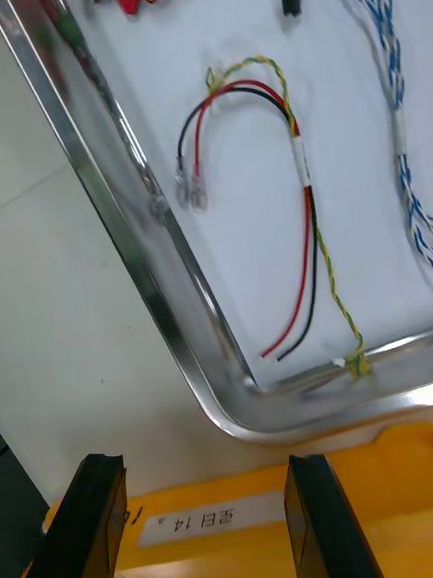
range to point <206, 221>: 193 millimeters
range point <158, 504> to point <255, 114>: 247 millimeters
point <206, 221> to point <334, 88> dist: 86 millimeters
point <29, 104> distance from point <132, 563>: 253 millimeters
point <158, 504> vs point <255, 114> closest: point <255, 114>
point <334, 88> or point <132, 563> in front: point <334, 88>
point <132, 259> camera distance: 173 millimeters
